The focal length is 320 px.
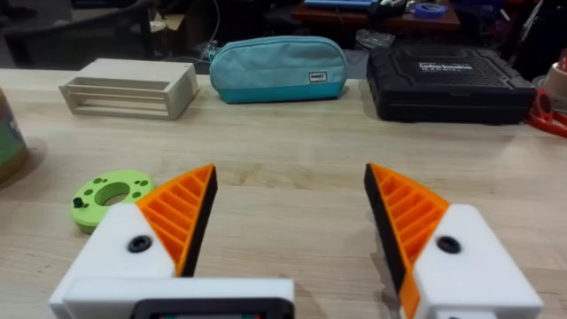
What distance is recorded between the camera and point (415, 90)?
1.596 ft

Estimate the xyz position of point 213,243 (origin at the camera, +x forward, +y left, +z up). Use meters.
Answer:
(0.341, 0.077, -0.093)

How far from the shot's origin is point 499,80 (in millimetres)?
500

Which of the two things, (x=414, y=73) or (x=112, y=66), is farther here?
(x=112, y=66)

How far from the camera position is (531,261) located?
0.322 metres

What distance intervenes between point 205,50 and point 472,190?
2924mm

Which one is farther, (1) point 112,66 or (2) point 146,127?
(1) point 112,66

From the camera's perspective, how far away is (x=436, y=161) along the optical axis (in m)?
0.443

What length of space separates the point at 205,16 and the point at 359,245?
322.9 cm

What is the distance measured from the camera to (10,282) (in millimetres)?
308

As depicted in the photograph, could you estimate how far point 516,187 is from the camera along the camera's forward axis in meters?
0.403

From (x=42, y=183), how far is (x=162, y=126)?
0.173 meters

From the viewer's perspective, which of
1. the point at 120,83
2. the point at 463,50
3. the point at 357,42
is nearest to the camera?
the point at 120,83

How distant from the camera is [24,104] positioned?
57.1cm

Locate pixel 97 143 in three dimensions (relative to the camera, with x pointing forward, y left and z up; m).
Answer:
(0.478, 0.282, 0.016)

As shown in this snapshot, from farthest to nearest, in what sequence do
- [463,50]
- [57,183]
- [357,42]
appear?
[357,42] > [463,50] > [57,183]

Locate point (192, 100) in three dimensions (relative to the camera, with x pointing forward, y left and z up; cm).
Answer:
(57.7, 16.9, 9.7)

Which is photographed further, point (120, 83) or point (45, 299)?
point (120, 83)

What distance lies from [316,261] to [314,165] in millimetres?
148

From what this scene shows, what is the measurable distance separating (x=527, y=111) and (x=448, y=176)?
0.199 m

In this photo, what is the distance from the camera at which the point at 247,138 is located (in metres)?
0.486

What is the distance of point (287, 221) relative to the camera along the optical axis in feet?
1.190

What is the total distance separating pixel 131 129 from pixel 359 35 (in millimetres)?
1213
